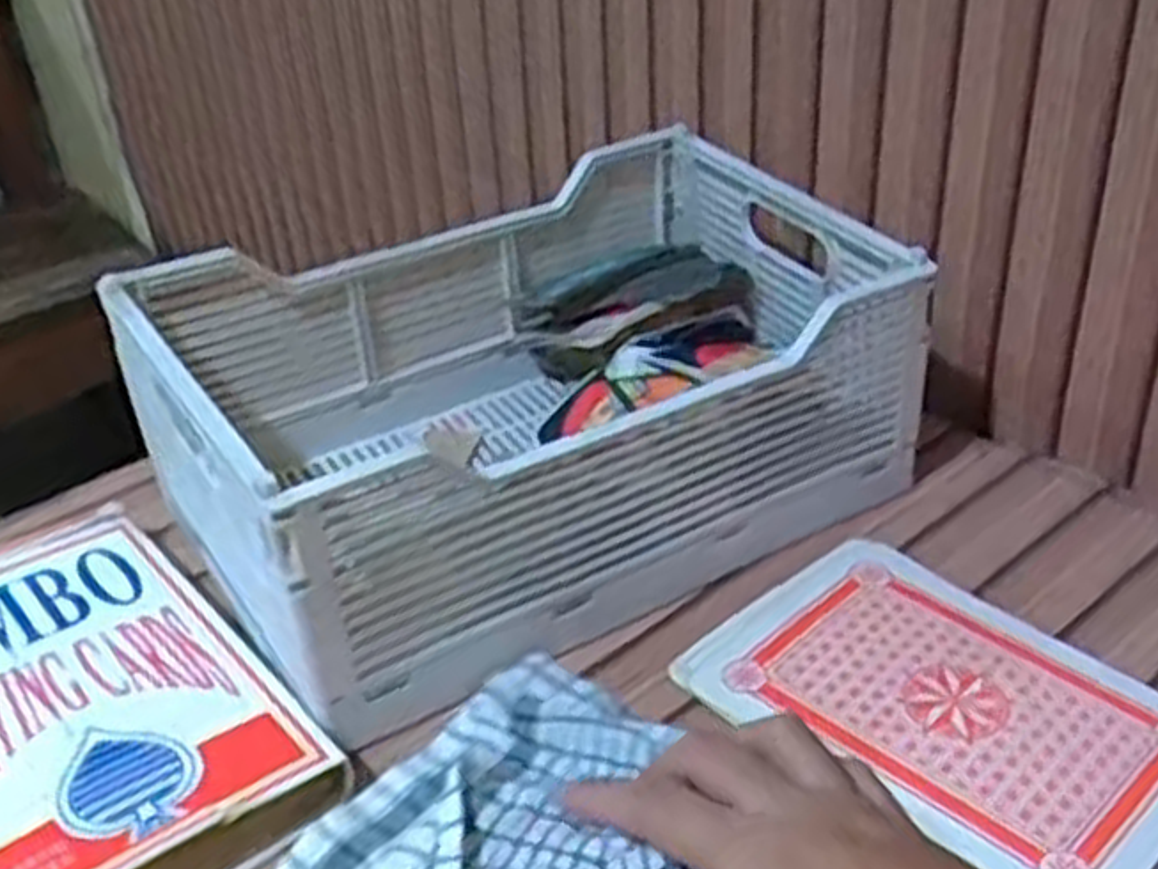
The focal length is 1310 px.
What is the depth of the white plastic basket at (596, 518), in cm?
59.8
